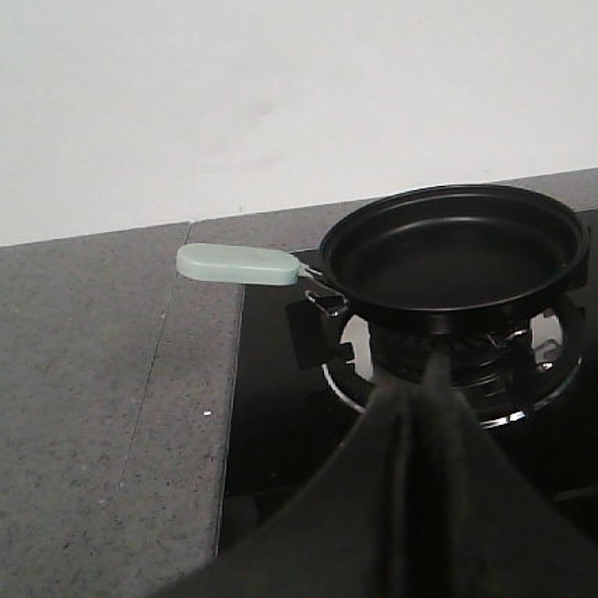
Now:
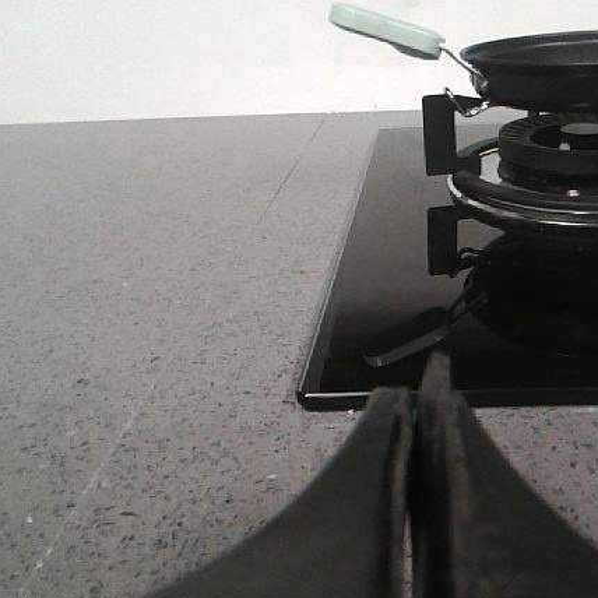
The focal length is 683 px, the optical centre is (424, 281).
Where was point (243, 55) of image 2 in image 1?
[88, 176]
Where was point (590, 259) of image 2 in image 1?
hidden
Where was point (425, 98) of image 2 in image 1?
[287, 309]
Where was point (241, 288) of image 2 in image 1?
[121, 576]
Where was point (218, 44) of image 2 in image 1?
[57, 168]
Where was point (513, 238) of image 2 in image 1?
hidden
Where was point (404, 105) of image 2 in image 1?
[270, 205]
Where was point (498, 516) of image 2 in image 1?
on the gripper
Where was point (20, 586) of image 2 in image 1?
out of view
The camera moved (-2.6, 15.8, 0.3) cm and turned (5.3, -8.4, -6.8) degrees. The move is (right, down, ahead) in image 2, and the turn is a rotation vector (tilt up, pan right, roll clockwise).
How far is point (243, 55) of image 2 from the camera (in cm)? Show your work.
Same point in image 1: (88, 176)
Lens distortion: small
Without the rotation = (88, 176) rotated by (-5.3, 8.4, 6.8) degrees = (218, 213)
Shift in y = 213 − 55 = 158 px
Pixels from centre = 213 − 281 = -68 px
Depth = (focal length × move down − pixels from centre × move ahead) ÷ shift = (683 × 15.8 − (-68) × 0.3) ÷ 158 = (10791.4 − (-20.4)) ÷ 158 = 10811.8 ÷ 158 = 68.4 cm
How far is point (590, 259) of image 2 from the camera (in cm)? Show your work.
Same point in image 1: hidden, so can't triangulate
Estimated depth ≈ 34.6 cm
